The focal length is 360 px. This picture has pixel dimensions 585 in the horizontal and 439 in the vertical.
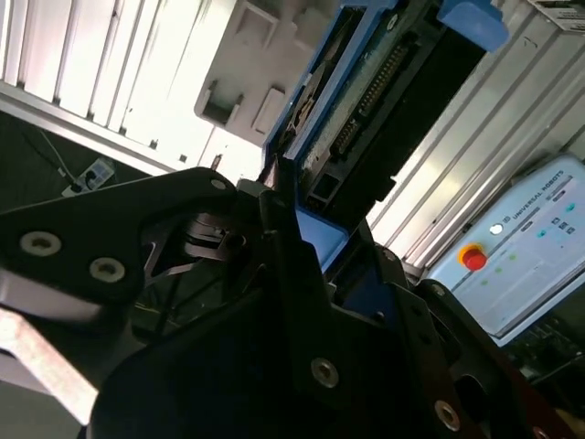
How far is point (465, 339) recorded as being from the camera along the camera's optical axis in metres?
0.10

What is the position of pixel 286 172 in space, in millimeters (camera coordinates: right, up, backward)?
(-2, 17, -138)

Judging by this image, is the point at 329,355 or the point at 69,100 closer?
the point at 329,355

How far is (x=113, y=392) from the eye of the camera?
53 mm

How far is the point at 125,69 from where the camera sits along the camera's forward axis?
0.41 meters

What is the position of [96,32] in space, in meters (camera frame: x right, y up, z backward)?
(-0.214, 0.204, -0.395)

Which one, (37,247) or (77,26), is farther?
(77,26)

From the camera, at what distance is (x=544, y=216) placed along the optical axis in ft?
1.61

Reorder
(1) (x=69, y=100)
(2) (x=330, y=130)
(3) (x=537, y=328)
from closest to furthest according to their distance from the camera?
(2) (x=330, y=130) < (1) (x=69, y=100) < (3) (x=537, y=328)

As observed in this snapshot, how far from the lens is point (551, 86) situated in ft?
1.43

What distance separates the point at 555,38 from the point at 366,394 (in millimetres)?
505

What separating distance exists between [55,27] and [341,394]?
486mm

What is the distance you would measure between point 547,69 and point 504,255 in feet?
0.82

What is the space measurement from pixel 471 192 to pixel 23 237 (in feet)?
1.76

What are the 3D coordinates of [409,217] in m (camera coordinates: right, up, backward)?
(0.173, 0.001, -0.527)

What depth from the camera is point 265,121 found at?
0.43 m

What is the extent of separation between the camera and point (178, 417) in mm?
54

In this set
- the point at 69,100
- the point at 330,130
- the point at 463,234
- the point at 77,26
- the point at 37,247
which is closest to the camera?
the point at 37,247

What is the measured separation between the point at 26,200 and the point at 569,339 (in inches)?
99.41

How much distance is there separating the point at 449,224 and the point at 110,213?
1.746 ft

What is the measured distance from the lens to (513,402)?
0.08 meters

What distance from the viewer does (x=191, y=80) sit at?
1.388 ft
